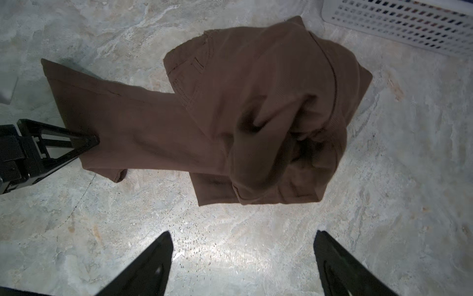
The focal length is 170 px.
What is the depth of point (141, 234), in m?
0.273
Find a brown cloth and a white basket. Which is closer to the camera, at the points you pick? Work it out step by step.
Brown cloth: pixel (275, 128), depth: about 13.7 cm
White basket: pixel (436, 29), depth: about 25.8 cm
Comparison: 13.7 < 25.8
Answer: brown cloth
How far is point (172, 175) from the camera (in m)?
0.286
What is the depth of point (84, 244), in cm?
27.2
